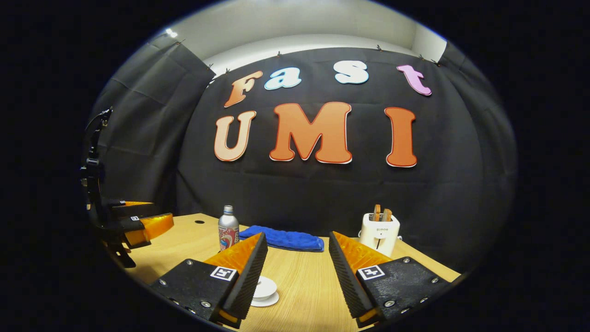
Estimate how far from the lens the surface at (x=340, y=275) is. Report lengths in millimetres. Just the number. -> 79
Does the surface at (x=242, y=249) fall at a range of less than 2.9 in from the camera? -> no
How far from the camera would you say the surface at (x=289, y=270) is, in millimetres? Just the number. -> 327
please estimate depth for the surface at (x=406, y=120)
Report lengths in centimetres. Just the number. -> 46
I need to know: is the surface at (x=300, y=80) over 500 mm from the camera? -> yes
